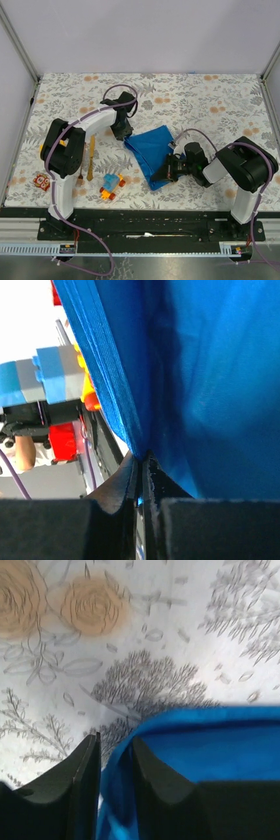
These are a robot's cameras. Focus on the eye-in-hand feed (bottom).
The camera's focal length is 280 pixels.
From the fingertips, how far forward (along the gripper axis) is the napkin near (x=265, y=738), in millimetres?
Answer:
12
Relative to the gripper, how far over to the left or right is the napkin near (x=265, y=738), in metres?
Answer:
0.092 to the right
